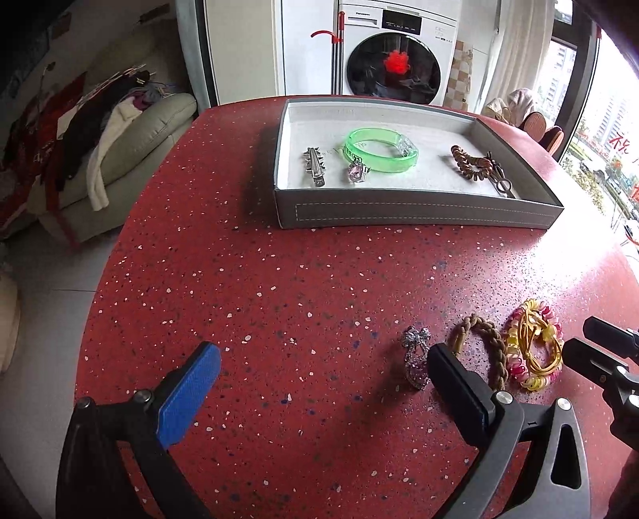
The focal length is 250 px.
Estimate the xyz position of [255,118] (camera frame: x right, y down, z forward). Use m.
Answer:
(-0.100, -0.231, 0.307)

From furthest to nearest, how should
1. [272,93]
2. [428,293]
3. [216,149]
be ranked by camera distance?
1. [272,93]
2. [216,149]
3. [428,293]

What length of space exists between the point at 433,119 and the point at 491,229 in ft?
0.693

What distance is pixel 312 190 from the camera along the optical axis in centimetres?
14.5

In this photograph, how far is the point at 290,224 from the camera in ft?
0.552

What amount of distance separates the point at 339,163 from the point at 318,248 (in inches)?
4.04

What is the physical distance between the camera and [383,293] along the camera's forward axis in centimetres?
14.6

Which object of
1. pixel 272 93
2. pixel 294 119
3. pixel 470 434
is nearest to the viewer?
pixel 470 434

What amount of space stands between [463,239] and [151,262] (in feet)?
0.818

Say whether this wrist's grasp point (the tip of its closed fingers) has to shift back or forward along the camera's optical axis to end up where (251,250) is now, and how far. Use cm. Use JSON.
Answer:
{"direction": "forward", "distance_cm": 3.4}

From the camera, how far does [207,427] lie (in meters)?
0.101

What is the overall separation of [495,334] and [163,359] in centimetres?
20.5

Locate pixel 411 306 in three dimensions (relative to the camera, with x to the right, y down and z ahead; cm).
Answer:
(5.4, 2.1, 14.1)

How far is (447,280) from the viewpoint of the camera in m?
0.152

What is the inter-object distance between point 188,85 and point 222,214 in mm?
1126

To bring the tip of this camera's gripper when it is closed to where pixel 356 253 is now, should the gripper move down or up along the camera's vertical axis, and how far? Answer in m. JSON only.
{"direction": "up", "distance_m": 0.048}

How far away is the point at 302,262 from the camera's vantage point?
0.159m

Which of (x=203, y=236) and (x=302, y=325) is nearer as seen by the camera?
(x=302, y=325)

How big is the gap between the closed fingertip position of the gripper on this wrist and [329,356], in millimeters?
12

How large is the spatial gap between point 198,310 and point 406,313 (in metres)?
0.128

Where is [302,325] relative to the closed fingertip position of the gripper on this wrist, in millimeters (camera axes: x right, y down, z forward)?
(-11, -5, 4)

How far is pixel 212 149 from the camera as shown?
0.258 m

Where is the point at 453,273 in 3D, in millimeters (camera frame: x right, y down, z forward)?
(91, 1, 155)

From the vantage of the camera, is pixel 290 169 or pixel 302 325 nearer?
pixel 302 325

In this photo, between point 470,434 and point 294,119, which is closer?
point 470,434

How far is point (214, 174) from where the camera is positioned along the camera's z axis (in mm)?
222

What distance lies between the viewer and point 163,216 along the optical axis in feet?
0.624
